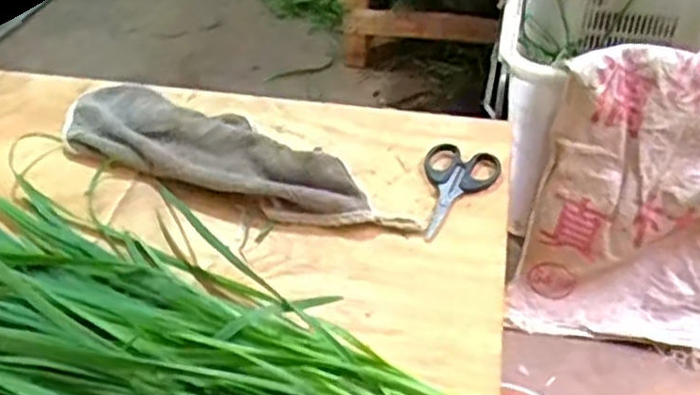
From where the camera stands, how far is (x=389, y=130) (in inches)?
27.56

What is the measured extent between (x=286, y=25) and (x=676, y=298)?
4.330ft

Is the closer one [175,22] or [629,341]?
[629,341]

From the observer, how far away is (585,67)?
1.019m

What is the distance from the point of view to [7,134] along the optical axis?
692 millimetres

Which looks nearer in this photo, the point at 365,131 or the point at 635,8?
the point at 365,131

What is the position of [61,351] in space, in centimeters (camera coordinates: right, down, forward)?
(-15.8, 8.4, 41.0)

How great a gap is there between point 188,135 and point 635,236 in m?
0.757

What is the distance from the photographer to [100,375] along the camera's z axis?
392mm

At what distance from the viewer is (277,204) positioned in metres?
0.597

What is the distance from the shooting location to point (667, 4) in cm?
146.8

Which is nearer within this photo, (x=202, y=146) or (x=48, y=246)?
(x=48, y=246)

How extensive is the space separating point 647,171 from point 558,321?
286 mm

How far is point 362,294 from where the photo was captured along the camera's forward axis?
53.6cm

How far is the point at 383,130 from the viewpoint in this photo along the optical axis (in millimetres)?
701

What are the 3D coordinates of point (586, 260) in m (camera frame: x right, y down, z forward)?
(0.369, 0.099, 1.168)

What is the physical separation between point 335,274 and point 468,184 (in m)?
0.146

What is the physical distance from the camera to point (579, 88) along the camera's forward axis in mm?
1028

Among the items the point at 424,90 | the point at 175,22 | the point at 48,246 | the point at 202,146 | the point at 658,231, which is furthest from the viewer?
the point at 175,22

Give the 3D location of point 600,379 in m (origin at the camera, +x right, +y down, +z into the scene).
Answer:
(0.377, 0.274, 1.126)

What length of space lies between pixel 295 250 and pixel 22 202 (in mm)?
234

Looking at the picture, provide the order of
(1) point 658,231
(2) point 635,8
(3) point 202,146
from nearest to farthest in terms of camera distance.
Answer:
1. (3) point 202,146
2. (1) point 658,231
3. (2) point 635,8

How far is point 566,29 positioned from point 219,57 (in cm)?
100.6
